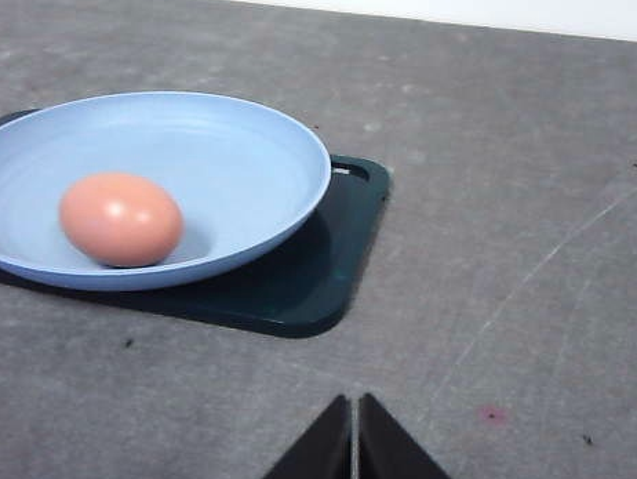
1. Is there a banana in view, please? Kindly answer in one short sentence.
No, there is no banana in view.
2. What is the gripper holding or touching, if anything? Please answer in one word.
Nothing
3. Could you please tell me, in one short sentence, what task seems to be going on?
The robot seems to be either about to pick up an egg from a plate or to have just placed it there.
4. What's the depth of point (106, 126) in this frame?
40.8 cm
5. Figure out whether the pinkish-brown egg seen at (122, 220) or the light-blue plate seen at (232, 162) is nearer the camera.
The pinkish-brown egg
